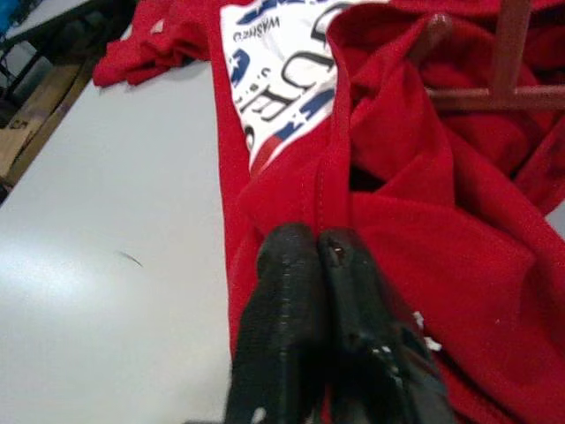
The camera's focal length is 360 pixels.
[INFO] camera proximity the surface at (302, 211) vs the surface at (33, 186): surface at (302, 211)
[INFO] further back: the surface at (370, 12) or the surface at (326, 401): surface at (370, 12)
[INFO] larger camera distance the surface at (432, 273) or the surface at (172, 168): surface at (172, 168)
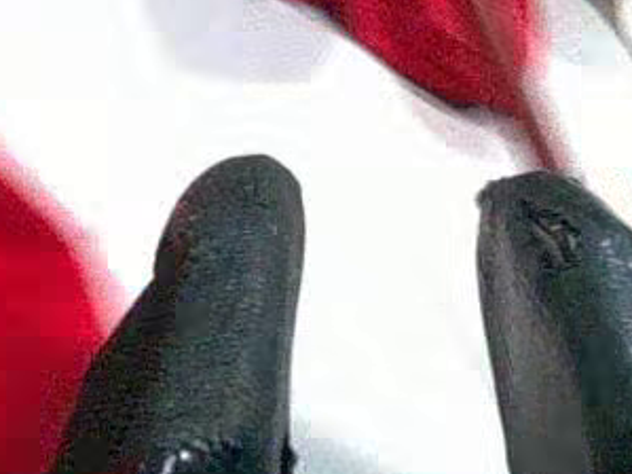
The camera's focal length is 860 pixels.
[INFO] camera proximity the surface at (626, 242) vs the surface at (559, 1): surface at (626, 242)
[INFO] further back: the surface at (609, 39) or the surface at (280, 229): surface at (609, 39)
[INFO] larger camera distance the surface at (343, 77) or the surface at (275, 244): surface at (343, 77)
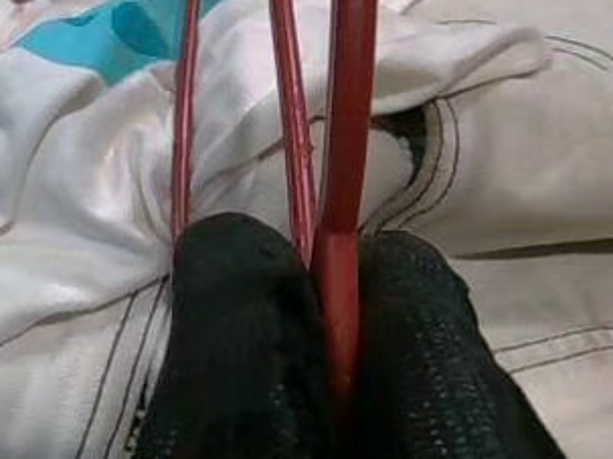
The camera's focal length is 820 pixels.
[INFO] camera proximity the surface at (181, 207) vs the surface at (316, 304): surface at (316, 304)
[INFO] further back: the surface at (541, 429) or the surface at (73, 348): surface at (73, 348)
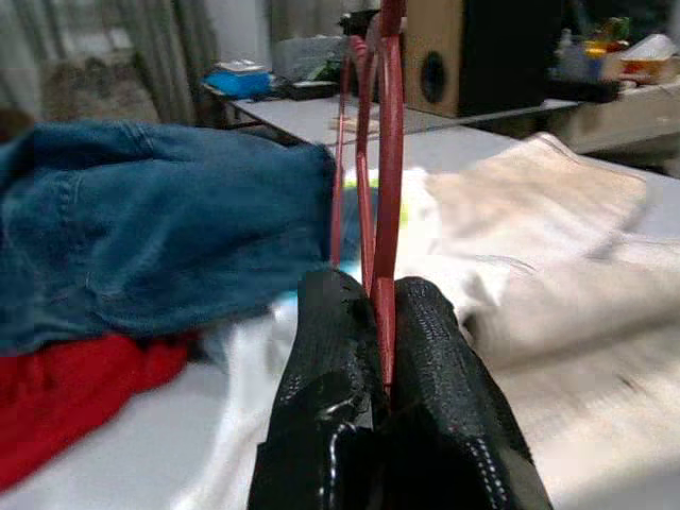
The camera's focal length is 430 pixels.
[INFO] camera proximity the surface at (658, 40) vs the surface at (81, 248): surface at (81, 248)
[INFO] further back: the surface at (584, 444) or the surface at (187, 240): surface at (187, 240)
